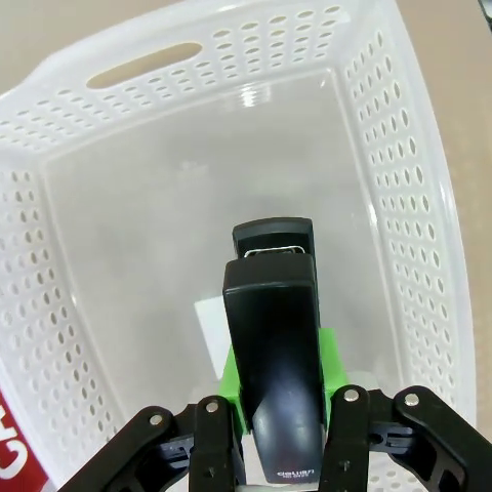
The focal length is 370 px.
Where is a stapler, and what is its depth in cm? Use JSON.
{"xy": [274, 370], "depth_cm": 10.9}
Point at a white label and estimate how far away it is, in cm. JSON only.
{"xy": [207, 321], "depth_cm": 21.2}
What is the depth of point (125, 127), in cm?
19.5
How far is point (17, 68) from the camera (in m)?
0.19
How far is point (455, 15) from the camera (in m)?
0.18
